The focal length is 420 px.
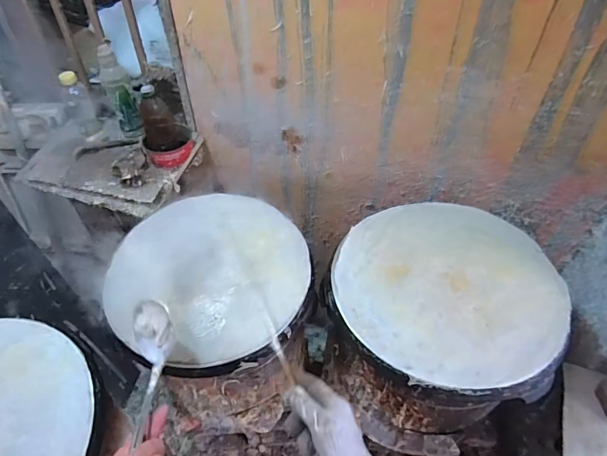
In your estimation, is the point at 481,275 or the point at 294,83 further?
the point at 294,83

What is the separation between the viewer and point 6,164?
1384mm

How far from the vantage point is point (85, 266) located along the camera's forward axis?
5.587ft

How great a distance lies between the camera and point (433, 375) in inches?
26.09

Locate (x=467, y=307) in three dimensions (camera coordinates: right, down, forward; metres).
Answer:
(0.274, 0.133, 0.737)

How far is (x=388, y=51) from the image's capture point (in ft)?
2.743

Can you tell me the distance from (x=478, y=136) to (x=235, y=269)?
0.572 meters

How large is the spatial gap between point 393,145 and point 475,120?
177 millimetres

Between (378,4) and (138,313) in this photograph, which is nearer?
(138,313)

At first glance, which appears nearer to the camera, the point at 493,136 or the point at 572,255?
the point at 493,136

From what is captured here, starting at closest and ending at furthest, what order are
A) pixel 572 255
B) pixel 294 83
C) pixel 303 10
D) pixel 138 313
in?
pixel 138 313 → pixel 303 10 → pixel 294 83 → pixel 572 255

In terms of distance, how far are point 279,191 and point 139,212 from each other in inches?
16.54

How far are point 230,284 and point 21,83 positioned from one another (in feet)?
3.846

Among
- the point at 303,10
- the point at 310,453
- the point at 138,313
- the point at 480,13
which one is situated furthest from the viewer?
the point at 303,10

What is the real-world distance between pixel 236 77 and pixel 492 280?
710mm

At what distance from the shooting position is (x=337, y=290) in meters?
0.766

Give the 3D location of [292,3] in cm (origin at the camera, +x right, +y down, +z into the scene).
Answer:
(-2.4, -44.1, 82.5)

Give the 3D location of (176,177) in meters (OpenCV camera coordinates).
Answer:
(-0.328, -0.129, 1.045)

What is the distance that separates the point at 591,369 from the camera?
2.885 ft

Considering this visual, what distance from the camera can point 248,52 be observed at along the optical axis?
940mm

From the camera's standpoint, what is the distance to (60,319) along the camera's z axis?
114.3cm

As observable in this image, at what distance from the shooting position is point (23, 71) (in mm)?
1337

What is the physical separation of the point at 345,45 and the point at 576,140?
0.477m
